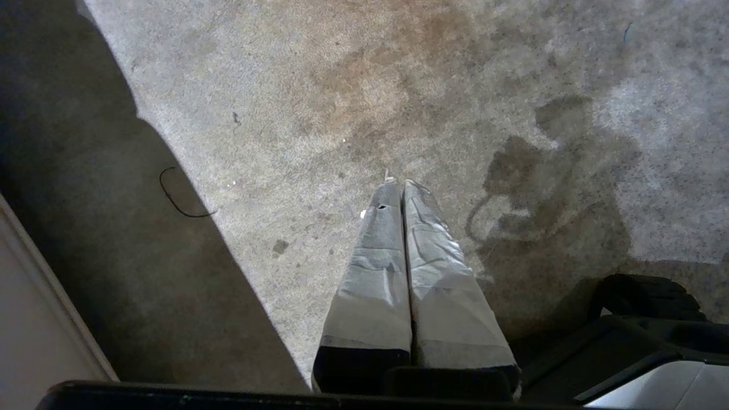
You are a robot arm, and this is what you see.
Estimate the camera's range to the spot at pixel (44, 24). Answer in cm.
Approx. 49.4 cm
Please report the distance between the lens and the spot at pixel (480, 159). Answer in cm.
Approx. 49.3 cm
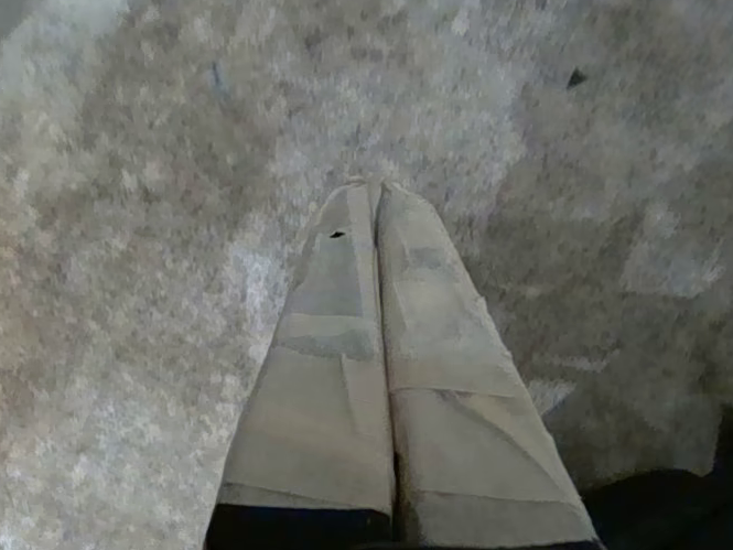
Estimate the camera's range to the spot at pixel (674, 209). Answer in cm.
Approx. 51.5 cm
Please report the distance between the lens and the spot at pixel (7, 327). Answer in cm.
Approx. 51.0 cm
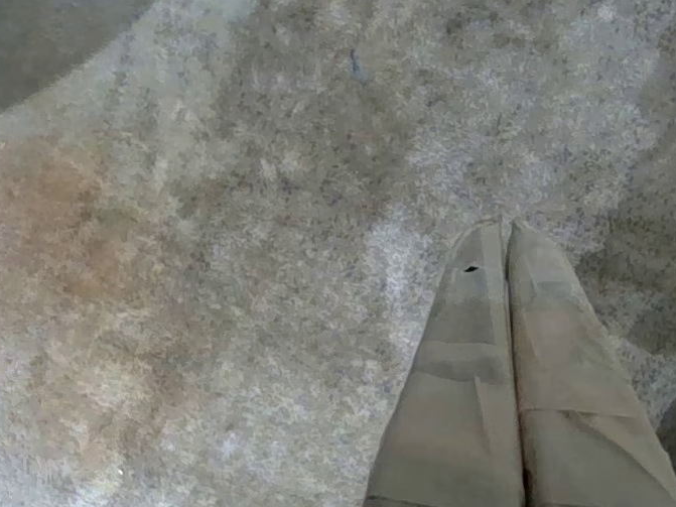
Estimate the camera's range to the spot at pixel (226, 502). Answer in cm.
Approx. 55.9 cm
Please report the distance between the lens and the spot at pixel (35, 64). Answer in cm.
Approx. 49.2 cm
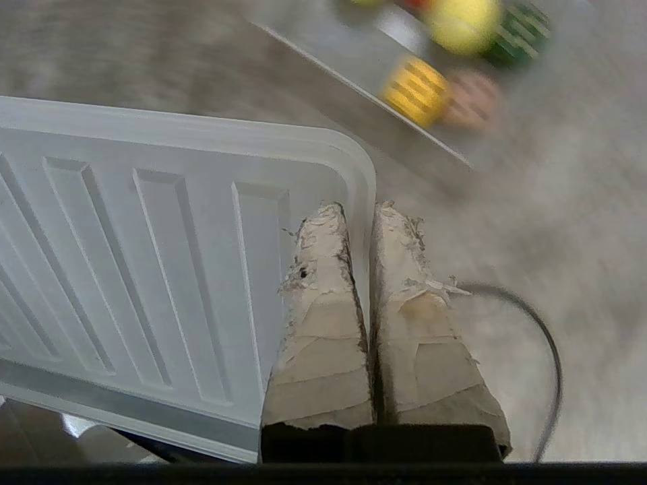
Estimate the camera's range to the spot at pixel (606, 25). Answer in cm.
Approx. 39.0 cm
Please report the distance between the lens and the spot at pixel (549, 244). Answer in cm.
Approx. 43.2 cm
